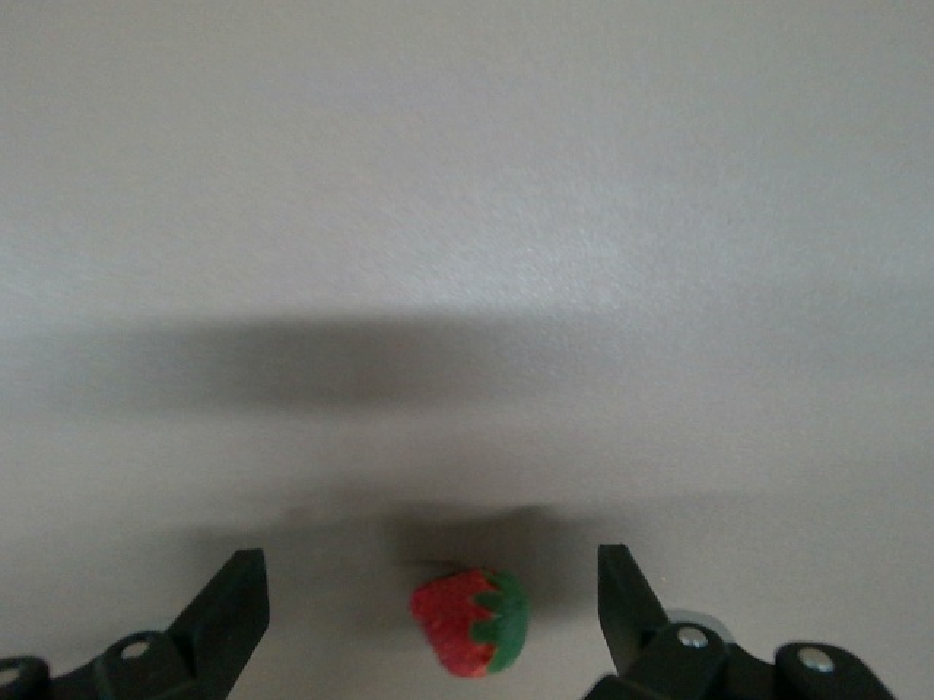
Question: How far do I shift left or right to line up with the strawberry at <472, 613>?
Answer: Right 1.1 centimeters

